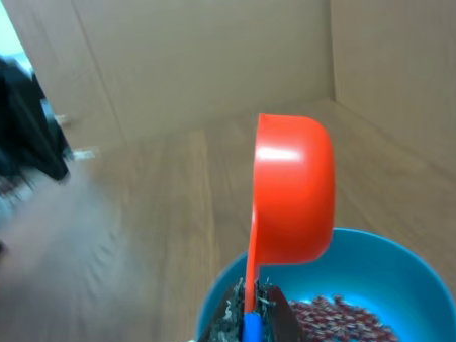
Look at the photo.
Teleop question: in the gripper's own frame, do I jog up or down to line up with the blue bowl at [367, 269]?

Down

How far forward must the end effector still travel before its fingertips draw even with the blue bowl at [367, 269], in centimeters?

15.2 cm

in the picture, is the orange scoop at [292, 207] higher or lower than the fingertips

Higher

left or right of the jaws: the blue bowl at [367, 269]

Right

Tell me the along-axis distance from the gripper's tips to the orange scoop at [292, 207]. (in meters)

0.012 m

